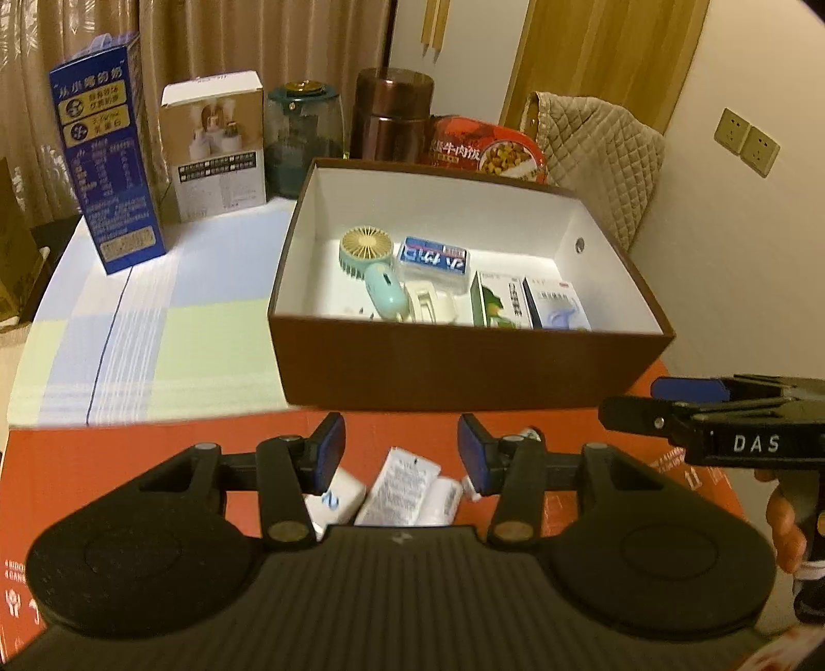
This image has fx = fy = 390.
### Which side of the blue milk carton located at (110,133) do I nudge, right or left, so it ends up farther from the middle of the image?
right

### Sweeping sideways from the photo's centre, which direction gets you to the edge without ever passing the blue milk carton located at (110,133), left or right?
right

